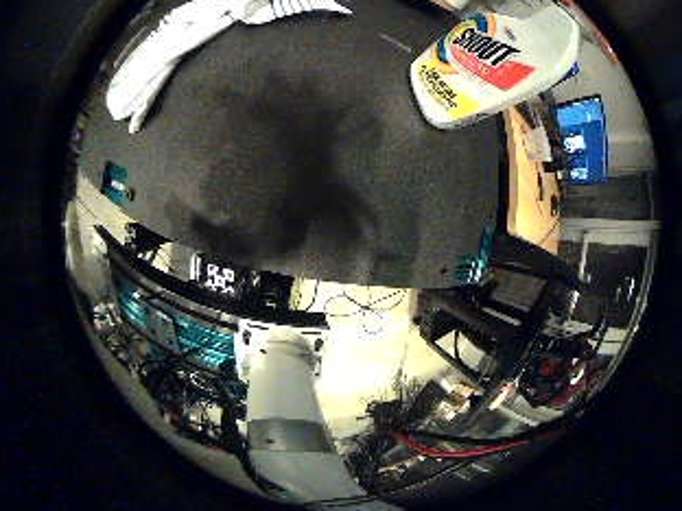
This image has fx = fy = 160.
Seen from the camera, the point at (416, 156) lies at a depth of 13.8 cm.
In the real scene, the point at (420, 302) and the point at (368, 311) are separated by 46.0 cm, point to point.
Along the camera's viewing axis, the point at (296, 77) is 9.2 cm out.
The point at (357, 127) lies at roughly 11.8 cm from the camera.
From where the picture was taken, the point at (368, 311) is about 117.8 cm away.
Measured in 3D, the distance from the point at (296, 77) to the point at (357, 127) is 8.0 cm.
